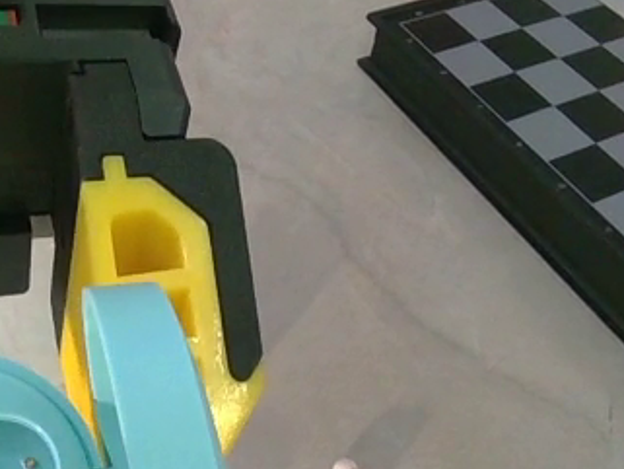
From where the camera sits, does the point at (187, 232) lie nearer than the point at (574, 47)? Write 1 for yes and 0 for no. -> 1
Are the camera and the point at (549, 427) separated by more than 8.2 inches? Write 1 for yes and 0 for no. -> 1
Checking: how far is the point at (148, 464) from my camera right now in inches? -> 2.4
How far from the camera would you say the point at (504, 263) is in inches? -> 19.4
